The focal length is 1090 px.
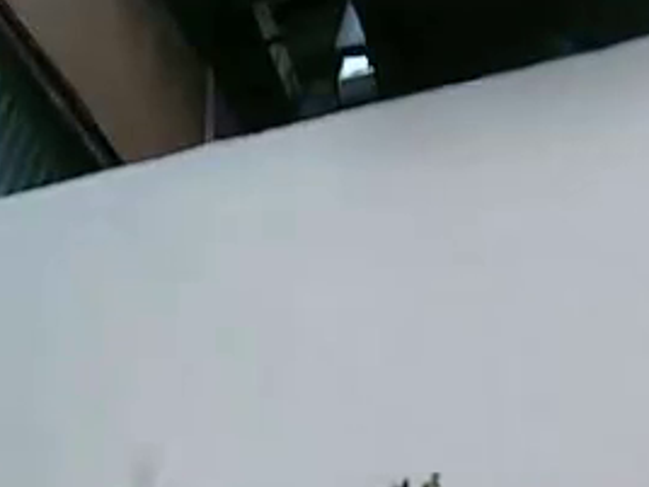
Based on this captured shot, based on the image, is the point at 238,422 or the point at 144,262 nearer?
the point at 238,422

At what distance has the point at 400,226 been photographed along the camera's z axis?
1.508 feet

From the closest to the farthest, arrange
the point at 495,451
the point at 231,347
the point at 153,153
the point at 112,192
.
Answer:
the point at 495,451, the point at 231,347, the point at 112,192, the point at 153,153

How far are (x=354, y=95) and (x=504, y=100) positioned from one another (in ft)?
0.859

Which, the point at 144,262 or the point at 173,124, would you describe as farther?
the point at 173,124

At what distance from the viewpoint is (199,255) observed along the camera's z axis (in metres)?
0.484

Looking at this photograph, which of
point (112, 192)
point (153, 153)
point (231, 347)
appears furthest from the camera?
point (153, 153)

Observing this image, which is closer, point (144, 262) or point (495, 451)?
point (495, 451)

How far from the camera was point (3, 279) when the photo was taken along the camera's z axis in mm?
513

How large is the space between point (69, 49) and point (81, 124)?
7.9cm

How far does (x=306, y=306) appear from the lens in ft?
1.440

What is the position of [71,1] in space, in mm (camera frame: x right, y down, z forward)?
(-241, -233, 1132)

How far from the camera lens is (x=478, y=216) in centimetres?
44.9

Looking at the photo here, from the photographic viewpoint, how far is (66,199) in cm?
54.6

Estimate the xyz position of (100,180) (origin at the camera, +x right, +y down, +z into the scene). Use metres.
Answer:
(-0.106, -0.029, 0.550)

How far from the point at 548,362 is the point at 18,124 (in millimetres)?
930

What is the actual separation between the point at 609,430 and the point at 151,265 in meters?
0.226

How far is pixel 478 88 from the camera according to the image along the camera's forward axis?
1.701 ft

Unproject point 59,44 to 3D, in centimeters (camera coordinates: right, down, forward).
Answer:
(-23.8, -18.0, 106.4)

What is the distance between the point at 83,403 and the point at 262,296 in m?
0.079

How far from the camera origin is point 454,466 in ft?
1.163

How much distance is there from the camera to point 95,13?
1185mm

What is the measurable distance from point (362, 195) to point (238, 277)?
0.065 metres
